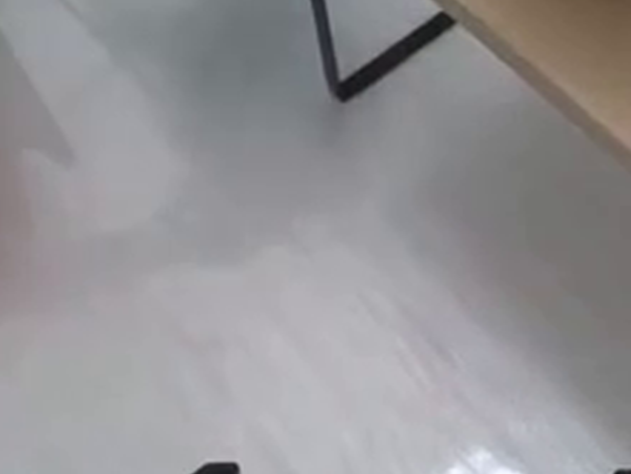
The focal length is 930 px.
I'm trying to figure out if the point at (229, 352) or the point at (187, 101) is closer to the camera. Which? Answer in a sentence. Measured from the camera, the closer of the point at (229, 352) and the point at (187, 101) is the point at (229, 352).
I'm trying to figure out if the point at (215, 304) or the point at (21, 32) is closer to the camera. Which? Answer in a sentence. Measured from the camera, the closer of the point at (215, 304) and the point at (21, 32) is the point at (215, 304).
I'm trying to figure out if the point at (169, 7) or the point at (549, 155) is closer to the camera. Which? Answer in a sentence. Measured from the camera, the closer of the point at (169, 7) and the point at (549, 155) is the point at (549, 155).
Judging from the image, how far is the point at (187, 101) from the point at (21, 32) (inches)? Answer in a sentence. Measured point to point, the point at (187, 101) and the point at (21, 32) are 4.8 inches apart.
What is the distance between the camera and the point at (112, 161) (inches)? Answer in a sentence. The camera's distance to the point at (112, 161) comes out to 20.6 inches.
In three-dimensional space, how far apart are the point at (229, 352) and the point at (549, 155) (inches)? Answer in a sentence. Going straight from the point at (229, 352) to the point at (549, 155) covers 7.7 inches.
